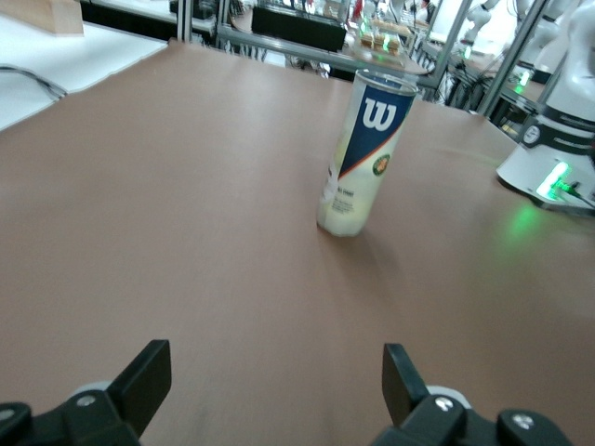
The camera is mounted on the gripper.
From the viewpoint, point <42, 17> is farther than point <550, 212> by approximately 28.4 cm.
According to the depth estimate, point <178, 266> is 39.8 cm from the camera.
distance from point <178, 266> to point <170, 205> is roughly 12.0 cm
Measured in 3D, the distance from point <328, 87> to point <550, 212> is 77.7 cm.
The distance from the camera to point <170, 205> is 48.5 cm.
